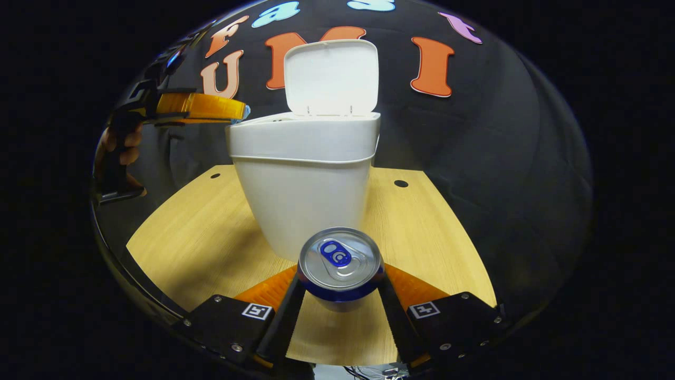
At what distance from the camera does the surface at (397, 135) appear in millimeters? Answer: Close to 560mm.
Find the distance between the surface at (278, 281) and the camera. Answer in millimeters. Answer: Maybe 115mm.
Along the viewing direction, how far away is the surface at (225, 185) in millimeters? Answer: Roughly 605mm from the viewpoint.
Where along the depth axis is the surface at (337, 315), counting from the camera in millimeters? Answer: Estimated at 234mm.
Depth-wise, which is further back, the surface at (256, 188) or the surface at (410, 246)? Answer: Probably the surface at (410, 246).
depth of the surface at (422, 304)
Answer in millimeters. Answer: About 71mm from the camera.
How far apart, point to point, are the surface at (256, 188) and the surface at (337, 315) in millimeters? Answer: I get 260mm.
